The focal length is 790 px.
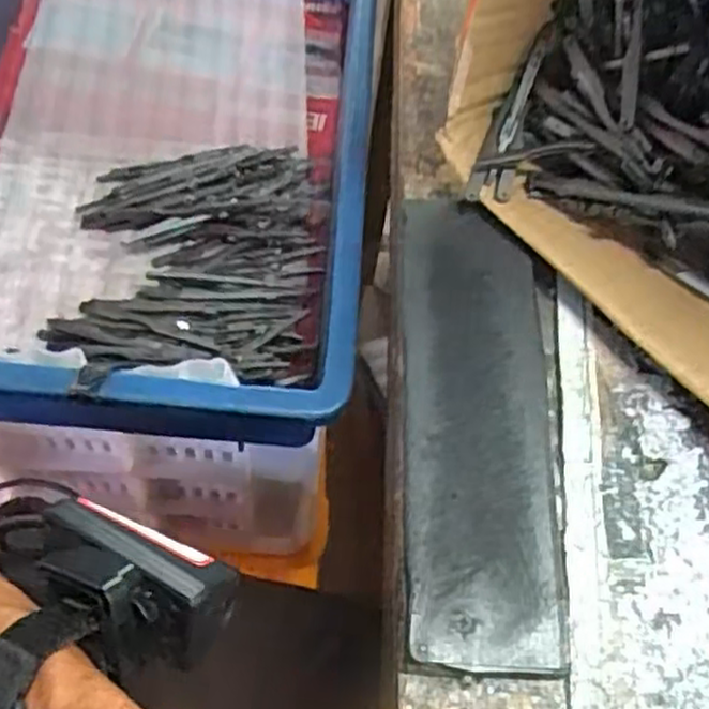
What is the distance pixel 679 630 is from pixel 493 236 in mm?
182

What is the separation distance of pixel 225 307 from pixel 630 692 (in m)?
0.29

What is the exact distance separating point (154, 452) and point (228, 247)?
0.15m

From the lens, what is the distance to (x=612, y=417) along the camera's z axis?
34.3cm

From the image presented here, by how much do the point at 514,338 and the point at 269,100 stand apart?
1.018 feet

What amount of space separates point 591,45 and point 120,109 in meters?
0.33

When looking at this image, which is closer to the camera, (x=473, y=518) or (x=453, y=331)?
(x=473, y=518)

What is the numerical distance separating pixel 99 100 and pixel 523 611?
45.7 centimetres

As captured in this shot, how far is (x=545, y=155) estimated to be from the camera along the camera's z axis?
1.231 feet

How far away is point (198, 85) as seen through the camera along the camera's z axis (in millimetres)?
559

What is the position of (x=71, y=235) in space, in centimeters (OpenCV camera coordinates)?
(-17.9, -7.5, 49.6)

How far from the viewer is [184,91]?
0.56m

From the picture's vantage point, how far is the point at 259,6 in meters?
0.61

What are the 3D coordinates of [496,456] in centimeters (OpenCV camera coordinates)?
(5.6, 4.1, 31.5)

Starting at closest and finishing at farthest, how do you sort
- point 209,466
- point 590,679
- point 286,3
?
point 590,679 < point 209,466 < point 286,3

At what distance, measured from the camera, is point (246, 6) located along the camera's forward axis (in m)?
0.61

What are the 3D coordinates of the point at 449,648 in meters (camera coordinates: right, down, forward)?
(0.033, 0.103, 0.276)

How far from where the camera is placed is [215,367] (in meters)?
0.38

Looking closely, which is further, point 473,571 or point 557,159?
point 557,159

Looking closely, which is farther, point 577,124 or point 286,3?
point 286,3

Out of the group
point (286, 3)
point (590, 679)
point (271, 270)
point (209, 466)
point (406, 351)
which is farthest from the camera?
point (286, 3)

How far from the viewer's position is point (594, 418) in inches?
13.46

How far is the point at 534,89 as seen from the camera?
38.4 centimetres
